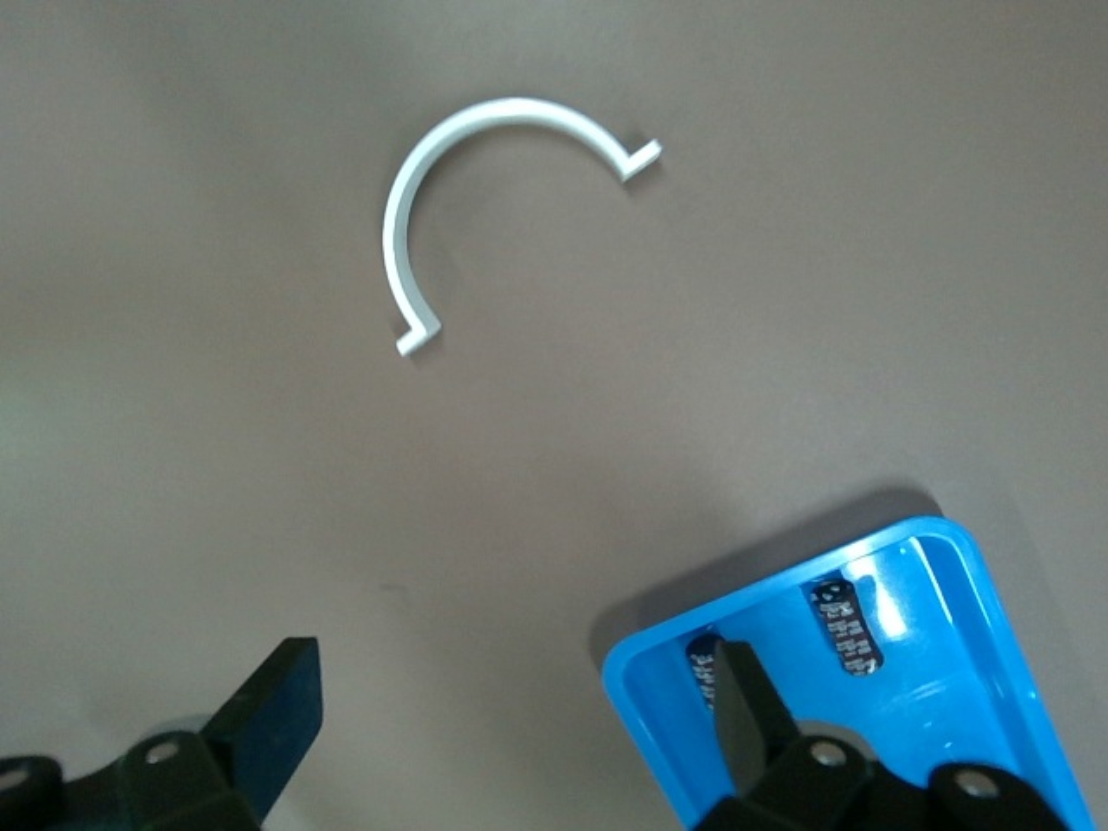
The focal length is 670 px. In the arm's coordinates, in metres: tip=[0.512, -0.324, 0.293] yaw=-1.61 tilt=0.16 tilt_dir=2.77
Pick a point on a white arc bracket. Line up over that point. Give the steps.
White arc bracket: at (506, 111)
Going straight down, the gripper lands at: (567, 410)
Error right in the image: about -0.032 m
Error up in the image: about 0.183 m
Image right, in the arm's axes = (cos(yaw), sin(yaw)) = (cos(-1.61), sin(-1.61)) = (-0.039, -0.999)
Image up, in the arm's axes = (-sin(yaw), cos(yaw)) = (0.999, -0.039)
Move = error right * image right + error up * image up = -0.032 * (-0.039, -0.999) + 0.183 * (0.999, -0.039) = (0.184, 0.025) m
New position = tip + move = (0.512, -0.324) + (0.184, 0.025) = (0.696, -0.299) m
Length of the move = sqrt(0.184^2 + 0.025^2) = 0.186 m
Lined up before the move (within 0.02 m)? 0.186 >= 0.02, so no
